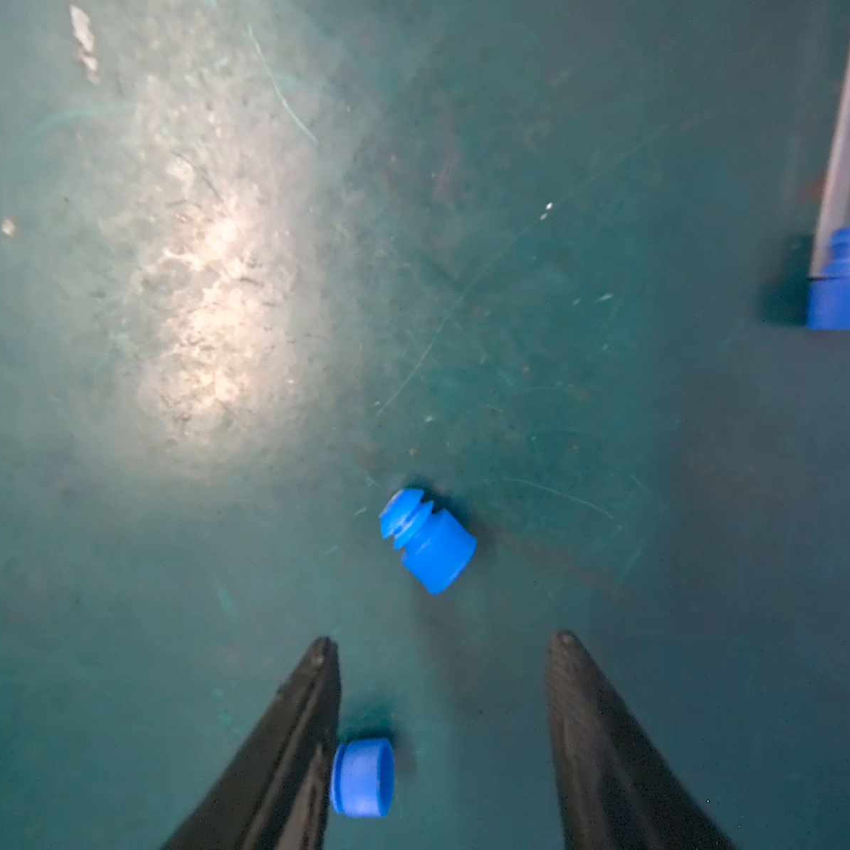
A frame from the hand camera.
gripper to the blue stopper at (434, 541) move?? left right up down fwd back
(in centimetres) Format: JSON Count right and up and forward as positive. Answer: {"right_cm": 0.0, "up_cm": 0.7, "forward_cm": 2.7}
